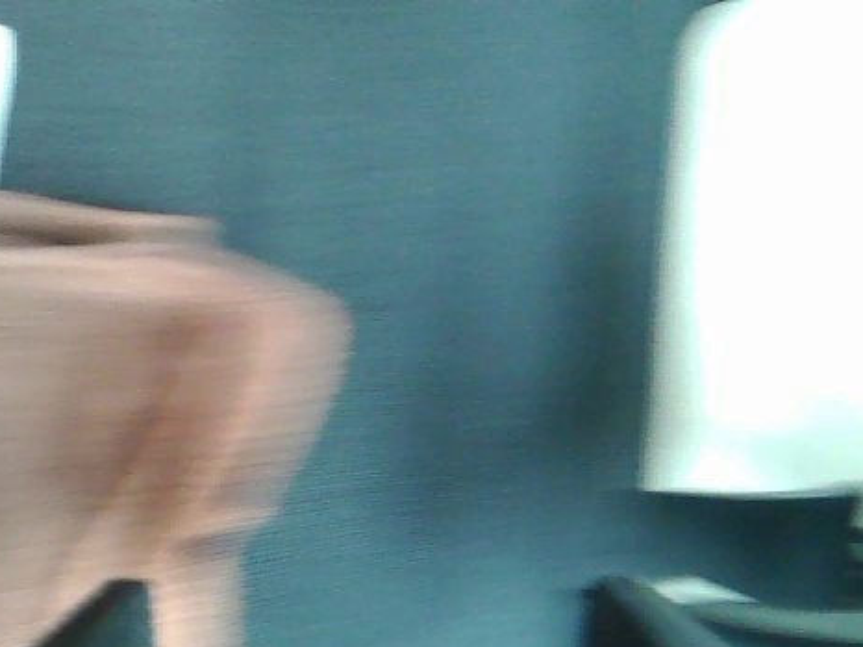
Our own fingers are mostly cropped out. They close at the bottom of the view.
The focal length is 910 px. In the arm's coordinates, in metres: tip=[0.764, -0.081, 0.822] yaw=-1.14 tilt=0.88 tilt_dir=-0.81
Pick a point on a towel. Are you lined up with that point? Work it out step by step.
Towel: pixel (6, 466)
Spot straight below the gripper: (22, 532)
Gap right in the picture ≈ -0.003 m
Gap up in the picture ≈ 0.012 m
Picture right, in the arm's axes = (cos(yaw), sin(yaw)) = (cos(-1.14), sin(-1.14)) = (0.418, -0.909)
Picture up, in the arm's axes = (-sin(yaw), cos(yaw)) = (0.909, 0.418)
Move = gap right · picture right + gap up · picture up = -0.003 · (0.418, -0.909) + 0.012 · (0.909, 0.418) = (0.010, 0.008) m
Goal = tip + move = (0.764, -0.081) + (0.010, 0.008) = (0.774, -0.073) m
Length of the move = √(0.010² + 0.008²) = 0.013 m
Lined up (within 0.02 m)? 0.013 < 0.02, so yes
